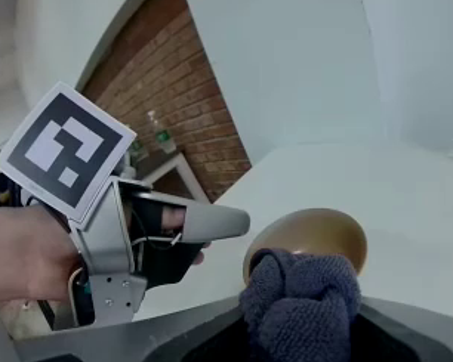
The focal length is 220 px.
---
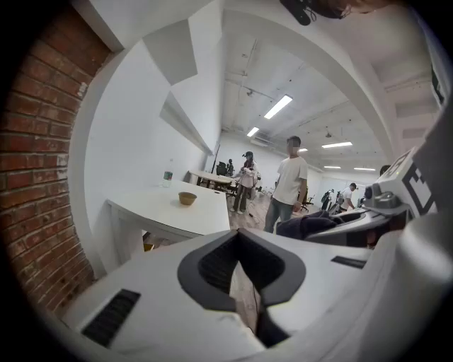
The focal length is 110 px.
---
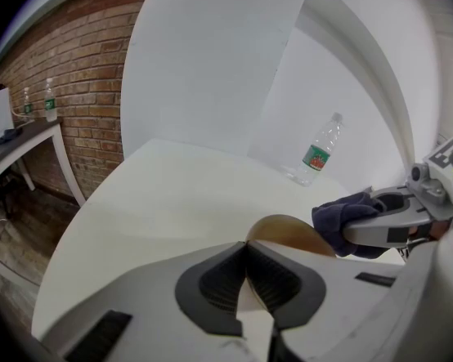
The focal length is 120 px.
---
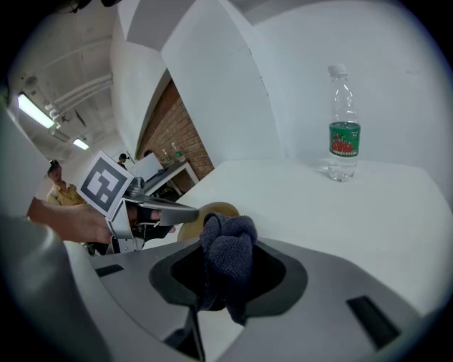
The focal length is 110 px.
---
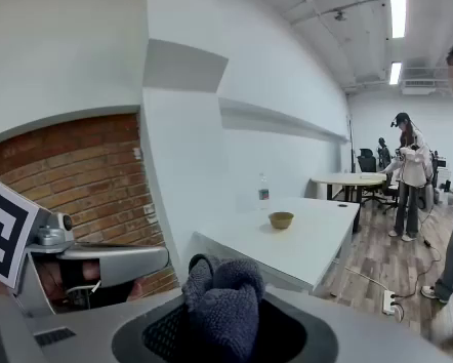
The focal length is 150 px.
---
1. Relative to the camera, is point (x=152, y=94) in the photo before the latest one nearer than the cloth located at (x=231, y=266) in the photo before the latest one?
No
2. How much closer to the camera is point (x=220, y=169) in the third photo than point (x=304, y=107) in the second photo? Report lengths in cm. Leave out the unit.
194.8
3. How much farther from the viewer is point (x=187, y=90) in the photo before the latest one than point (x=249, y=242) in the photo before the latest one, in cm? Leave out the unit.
33.4
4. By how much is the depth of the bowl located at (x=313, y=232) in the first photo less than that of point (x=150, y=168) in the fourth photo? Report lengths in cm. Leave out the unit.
95.8
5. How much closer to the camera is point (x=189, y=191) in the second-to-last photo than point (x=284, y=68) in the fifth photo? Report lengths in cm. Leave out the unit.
110.9
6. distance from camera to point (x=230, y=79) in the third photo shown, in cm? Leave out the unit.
25.4
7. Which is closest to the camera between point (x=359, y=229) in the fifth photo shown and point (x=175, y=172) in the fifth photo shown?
point (x=175, y=172) in the fifth photo shown
